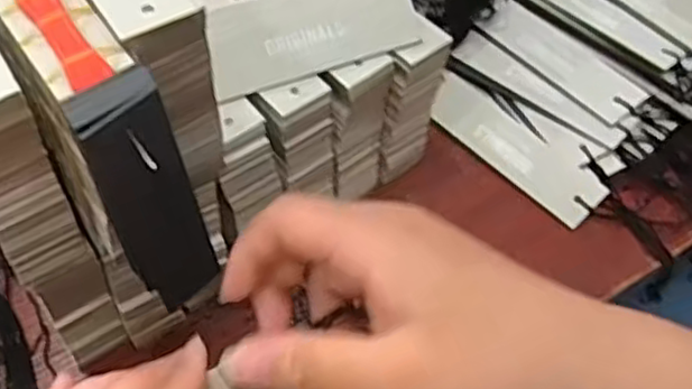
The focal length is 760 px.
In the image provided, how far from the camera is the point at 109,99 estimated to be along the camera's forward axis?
247mm

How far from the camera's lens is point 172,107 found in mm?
310

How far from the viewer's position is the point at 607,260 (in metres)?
0.481

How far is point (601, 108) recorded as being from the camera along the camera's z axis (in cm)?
50.3

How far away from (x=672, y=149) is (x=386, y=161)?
0.614 ft

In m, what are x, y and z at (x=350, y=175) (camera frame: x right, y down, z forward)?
(0.002, -0.012, 0.466)

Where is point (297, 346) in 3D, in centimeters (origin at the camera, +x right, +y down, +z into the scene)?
(-1.6, 4.9, 24.6)

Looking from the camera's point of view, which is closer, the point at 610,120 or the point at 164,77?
the point at 164,77

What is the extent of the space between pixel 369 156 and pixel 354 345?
9.41 inches

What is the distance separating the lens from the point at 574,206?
486 mm

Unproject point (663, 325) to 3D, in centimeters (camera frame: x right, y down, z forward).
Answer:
(10.8, 4.5, 27.4)

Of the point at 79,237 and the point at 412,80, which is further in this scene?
the point at 412,80

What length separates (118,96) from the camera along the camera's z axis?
0.248 metres

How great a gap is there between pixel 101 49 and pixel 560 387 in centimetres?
19.4

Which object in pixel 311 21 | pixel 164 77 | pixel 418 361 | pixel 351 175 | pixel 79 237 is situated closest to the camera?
pixel 418 361

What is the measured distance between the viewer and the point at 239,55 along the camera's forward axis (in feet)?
1.287

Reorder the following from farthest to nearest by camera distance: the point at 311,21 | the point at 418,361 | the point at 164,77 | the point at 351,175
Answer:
1. the point at 351,175
2. the point at 311,21
3. the point at 164,77
4. the point at 418,361

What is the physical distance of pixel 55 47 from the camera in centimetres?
27.1

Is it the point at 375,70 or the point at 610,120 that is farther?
the point at 610,120

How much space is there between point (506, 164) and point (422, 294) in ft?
0.910

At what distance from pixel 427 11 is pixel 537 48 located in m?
0.080

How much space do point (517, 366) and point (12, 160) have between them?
7.76 inches

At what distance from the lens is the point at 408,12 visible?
416mm
